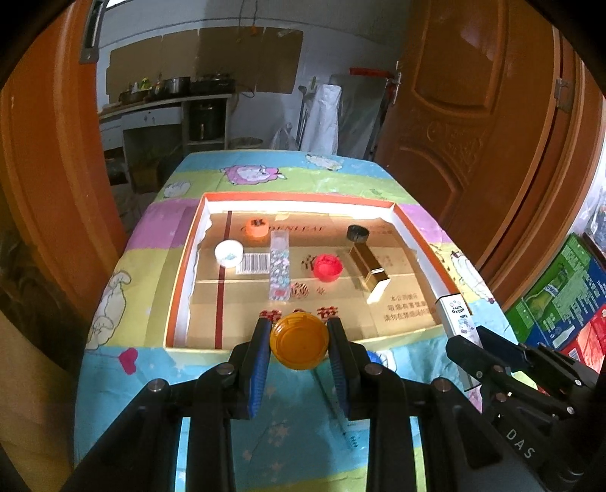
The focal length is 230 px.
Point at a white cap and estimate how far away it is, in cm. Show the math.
Pixel: (229, 253)
Opposite edges: (214, 254), (243, 254)
Span in pixels = 243 - 214 = 29 px
True span ≈ 3.1 cm
Distance from the camera = focal length * true span / span in pixels = 230 * 3.1 / 29 = 24.6 cm
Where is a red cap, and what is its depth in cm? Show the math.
Pixel: (327, 267)
Opposite edges: (312, 268), (343, 268)
Span in pixels = 343 - 312 = 31 px
True span ≈ 3.5 cm
Distance from the camera = focal length * true span / span in pixels = 230 * 3.5 / 31 = 26.0 cm
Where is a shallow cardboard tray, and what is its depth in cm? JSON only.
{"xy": [181, 273], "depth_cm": 20.0}
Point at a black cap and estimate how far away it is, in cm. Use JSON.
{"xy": [358, 233], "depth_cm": 30.1}
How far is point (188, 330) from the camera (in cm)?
18.8
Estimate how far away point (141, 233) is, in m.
0.263
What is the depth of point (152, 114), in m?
1.108
